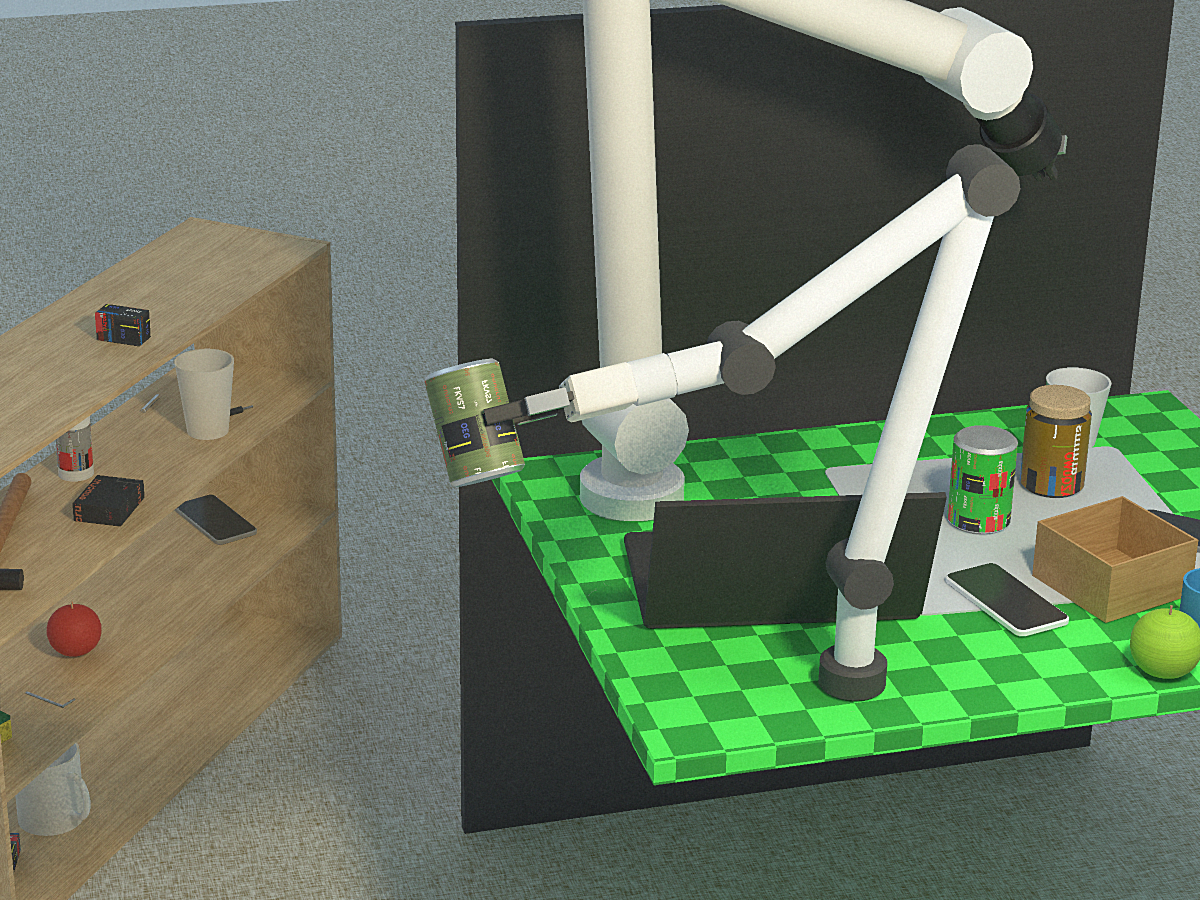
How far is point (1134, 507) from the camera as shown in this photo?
3039 mm

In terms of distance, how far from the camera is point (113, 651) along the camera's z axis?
11.935 ft

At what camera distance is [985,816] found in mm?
3712

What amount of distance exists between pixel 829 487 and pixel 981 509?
0.21 meters

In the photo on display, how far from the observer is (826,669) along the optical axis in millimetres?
2776

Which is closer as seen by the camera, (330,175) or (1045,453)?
(1045,453)

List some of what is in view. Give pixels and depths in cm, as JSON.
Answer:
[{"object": "jar", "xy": [1056, 441], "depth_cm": 316.5}, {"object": "bin", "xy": [1114, 544], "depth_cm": 307.7}]

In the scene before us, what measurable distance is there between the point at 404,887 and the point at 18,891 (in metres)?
0.51

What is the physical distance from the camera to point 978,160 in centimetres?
256.6

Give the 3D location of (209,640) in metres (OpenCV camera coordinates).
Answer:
(-0.599, 0.292, 4.096)

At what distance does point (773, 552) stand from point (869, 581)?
0.476 ft

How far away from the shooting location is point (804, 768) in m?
3.76

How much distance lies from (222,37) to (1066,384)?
4.00 metres

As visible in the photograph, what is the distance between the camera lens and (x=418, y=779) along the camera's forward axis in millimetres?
3773

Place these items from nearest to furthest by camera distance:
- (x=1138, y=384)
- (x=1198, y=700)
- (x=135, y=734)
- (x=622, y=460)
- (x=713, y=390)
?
(x=1198, y=700) → (x=622, y=460) → (x=713, y=390) → (x=135, y=734) → (x=1138, y=384)

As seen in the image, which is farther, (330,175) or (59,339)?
(330,175)

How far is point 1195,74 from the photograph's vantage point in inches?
265.95

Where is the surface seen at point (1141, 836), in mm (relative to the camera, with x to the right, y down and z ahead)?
(745, 532, 3674)
